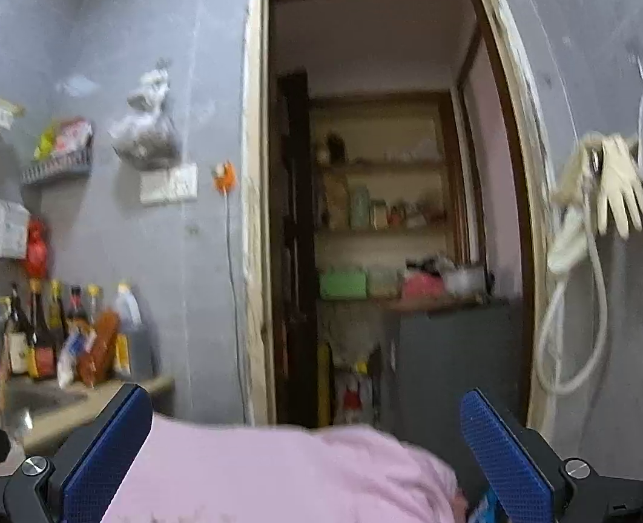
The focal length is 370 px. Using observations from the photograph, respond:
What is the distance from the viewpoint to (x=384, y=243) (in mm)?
2163

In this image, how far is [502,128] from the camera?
1369 millimetres

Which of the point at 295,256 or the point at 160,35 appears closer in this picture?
the point at 160,35

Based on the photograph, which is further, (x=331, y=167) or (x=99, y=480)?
(x=331, y=167)

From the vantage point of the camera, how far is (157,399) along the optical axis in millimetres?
874

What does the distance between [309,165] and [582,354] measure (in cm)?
148.2

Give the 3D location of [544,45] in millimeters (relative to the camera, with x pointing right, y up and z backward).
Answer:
(626, 607, -772)

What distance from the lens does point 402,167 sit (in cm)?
215.5

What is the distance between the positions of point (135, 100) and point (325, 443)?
3.055ft

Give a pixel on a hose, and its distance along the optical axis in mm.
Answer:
(601, 299), 614 mm

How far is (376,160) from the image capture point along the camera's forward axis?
7.086 feet

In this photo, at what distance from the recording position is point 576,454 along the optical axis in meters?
0.705

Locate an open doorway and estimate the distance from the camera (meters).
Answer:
[384, 238], 2.164 meters

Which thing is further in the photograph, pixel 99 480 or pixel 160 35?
pixel 160 35

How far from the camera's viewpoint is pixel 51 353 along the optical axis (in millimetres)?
752

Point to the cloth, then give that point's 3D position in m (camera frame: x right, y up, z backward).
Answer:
(305,488), at (-0.016, -0.263, -0.376)

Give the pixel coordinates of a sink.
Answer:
(44, 400)

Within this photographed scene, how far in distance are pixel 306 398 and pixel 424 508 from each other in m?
1.379

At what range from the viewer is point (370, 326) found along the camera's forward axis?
84.22 inches

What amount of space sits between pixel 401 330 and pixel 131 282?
2.714 feet

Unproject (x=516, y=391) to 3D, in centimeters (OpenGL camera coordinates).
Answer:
(68.3, -44.1, -111.1)
